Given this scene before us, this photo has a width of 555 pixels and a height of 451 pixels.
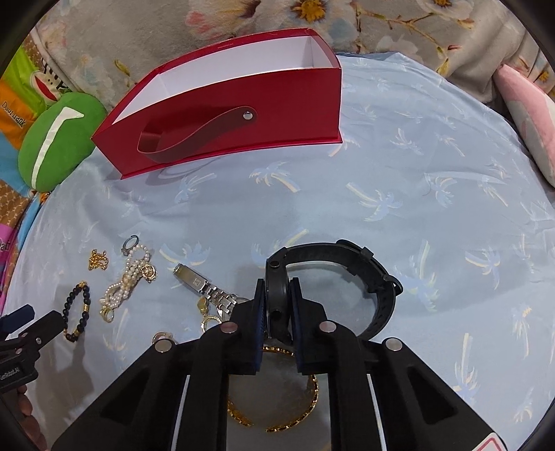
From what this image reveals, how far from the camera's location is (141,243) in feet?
0.592

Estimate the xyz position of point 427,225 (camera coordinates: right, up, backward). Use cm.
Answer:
(12.6, 0.6, -15.0)

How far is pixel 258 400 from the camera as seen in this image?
0.099 metres

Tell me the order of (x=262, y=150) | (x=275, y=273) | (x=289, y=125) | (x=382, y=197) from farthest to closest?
(x=262, y=150)
(x=289, y=125)
(x=382, y=197)
(x=275, y=273)

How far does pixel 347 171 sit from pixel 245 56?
32.5cm

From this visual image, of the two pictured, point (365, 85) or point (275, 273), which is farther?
point (365, 85)

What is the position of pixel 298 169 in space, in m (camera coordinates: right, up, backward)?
(0.019, 0.063, -0.207)

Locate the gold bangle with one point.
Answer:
(277, 416)

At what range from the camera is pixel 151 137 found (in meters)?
0.199

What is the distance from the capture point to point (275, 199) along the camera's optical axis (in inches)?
7.38

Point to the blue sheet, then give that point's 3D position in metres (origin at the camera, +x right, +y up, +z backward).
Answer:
(433, 145), at (0.203, 0.114, -0.211)

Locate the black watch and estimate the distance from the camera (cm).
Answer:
[333,277], 13.9 cm

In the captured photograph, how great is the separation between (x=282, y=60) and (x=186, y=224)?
1.180ft

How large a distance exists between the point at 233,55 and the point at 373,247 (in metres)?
0.413

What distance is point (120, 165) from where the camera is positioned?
244 millimetres

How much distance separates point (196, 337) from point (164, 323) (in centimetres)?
3.0

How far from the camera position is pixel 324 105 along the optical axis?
0.184 m

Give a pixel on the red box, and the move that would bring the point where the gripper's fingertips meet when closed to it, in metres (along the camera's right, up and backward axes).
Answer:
(242, 104), offset (-0.037, 0.164, -0.054)

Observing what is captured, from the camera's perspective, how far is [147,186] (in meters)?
0.234

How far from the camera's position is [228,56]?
0.986ft

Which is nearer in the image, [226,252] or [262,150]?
[226,252]
